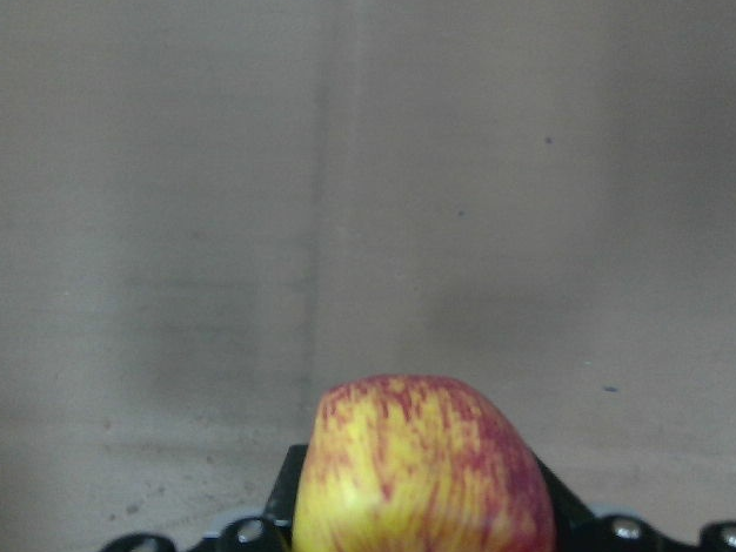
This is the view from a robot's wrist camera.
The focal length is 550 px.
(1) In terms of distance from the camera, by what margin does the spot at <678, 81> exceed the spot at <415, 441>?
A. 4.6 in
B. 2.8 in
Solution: A
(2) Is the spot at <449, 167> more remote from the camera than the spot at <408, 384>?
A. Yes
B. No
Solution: A
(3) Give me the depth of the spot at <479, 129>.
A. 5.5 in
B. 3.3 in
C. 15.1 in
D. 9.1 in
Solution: D
